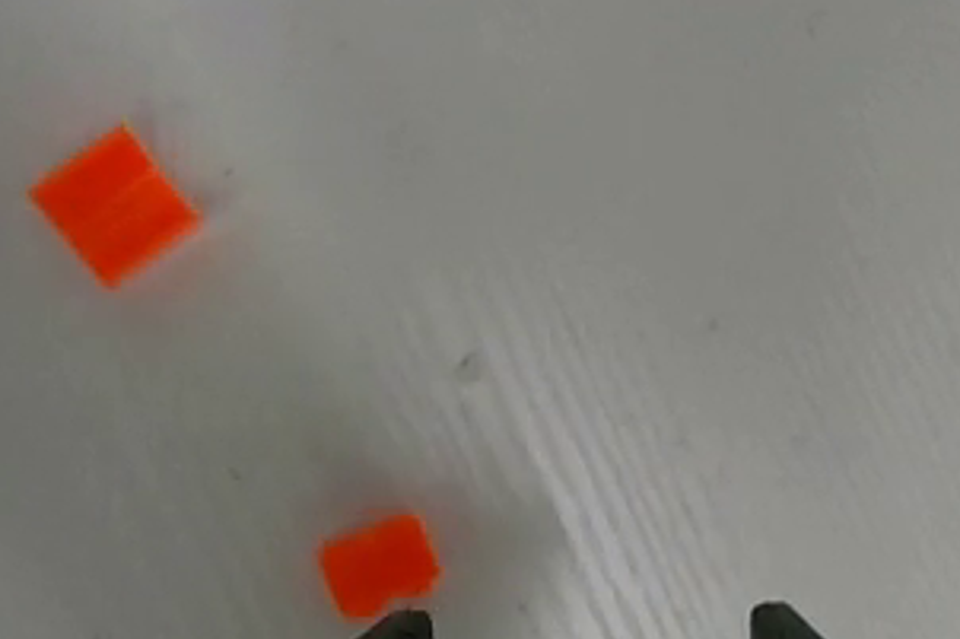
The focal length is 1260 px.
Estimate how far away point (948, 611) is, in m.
0.219
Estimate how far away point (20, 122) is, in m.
0.171
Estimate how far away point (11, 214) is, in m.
0.171
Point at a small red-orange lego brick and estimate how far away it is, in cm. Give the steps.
Position in the image: (386, 561)
Edges: (331, 587), (431, 544)
Apparent size = √((431 − 331)² + (587 − 544)²) = 109 px
True size ≈ 1.6 cm
Distance from the camera = focal length × true size ÷ apparent size = 1260 × 1.6 ÷ 109 = 18.5 cm
